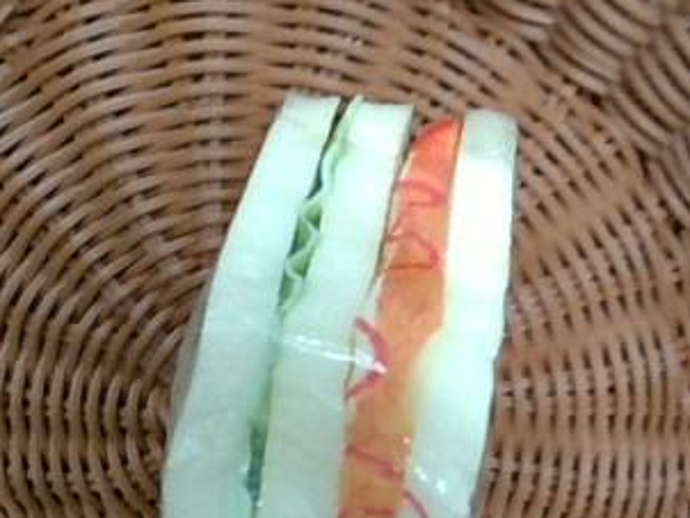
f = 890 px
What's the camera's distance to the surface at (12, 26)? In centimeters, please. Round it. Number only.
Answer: 21
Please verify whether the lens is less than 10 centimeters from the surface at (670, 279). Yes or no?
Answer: No
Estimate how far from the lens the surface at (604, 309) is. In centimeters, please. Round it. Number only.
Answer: 21
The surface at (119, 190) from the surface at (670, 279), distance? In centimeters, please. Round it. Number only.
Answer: 13
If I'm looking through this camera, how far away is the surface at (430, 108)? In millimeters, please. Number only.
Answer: 210
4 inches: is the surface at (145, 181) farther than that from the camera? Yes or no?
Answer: Yes
